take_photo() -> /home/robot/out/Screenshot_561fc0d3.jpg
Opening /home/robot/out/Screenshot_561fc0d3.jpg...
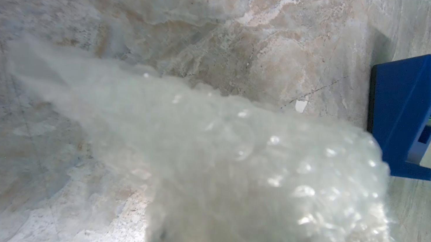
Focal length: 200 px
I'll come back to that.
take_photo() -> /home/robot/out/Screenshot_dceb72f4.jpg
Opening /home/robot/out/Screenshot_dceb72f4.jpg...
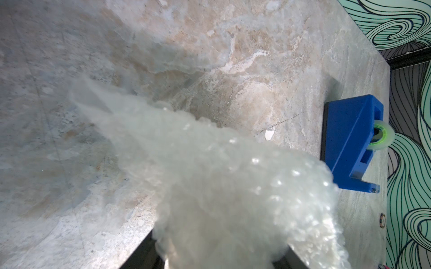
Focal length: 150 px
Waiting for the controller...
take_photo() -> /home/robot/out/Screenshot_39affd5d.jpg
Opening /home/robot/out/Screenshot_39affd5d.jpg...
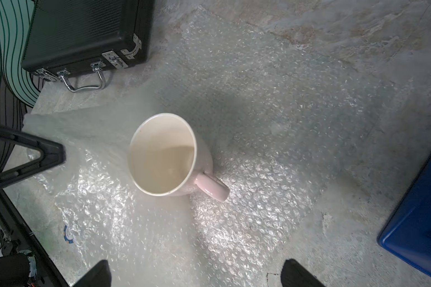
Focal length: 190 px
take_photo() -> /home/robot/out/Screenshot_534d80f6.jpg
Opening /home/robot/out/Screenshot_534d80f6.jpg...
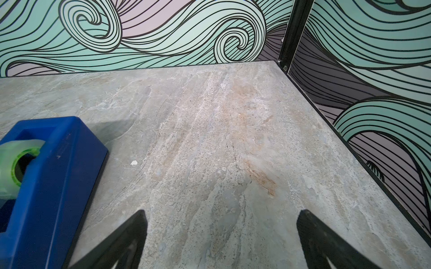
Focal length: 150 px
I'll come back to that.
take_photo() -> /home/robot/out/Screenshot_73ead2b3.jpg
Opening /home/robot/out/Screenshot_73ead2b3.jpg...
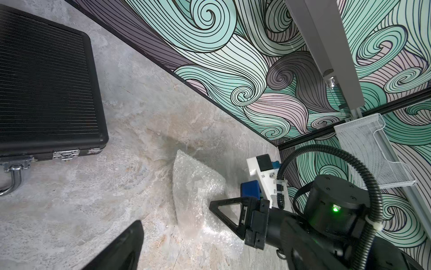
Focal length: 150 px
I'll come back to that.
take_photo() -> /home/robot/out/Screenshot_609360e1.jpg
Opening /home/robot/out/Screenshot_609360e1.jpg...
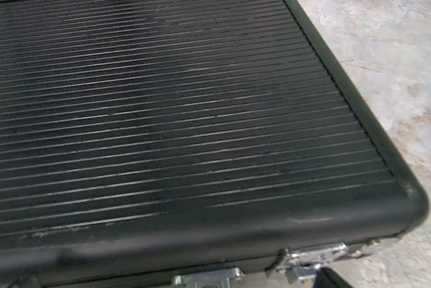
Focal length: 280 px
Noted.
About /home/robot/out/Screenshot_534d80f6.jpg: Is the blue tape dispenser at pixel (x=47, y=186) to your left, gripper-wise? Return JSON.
{"answer": true}
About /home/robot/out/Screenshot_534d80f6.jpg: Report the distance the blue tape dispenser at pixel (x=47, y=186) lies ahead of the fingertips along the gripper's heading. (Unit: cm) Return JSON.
{"answer_cm": 3.2}
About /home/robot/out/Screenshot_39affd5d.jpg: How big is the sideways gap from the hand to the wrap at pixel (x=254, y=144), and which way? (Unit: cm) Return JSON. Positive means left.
{"left_cm": -8.4}
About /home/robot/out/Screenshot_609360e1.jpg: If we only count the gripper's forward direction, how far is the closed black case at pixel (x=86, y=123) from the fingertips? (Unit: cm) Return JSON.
{"answer_cm": 7.6}
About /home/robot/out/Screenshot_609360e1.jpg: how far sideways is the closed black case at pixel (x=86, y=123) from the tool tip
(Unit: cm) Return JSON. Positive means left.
{"left_cm": 5.1}
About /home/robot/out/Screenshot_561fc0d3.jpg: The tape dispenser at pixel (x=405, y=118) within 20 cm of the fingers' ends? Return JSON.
{"answer": false}
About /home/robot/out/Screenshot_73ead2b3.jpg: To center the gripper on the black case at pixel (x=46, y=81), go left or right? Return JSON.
{"answer": "left"}
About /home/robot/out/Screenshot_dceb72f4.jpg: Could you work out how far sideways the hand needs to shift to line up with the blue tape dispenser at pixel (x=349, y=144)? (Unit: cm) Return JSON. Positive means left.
{"left_cm": -23.4}
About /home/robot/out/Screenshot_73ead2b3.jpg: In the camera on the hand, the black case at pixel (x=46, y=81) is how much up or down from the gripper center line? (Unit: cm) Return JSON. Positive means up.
{"up_cm": 5.7}
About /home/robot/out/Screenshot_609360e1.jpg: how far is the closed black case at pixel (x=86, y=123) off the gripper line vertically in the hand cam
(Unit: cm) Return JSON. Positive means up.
{"up_cm": 1.5}
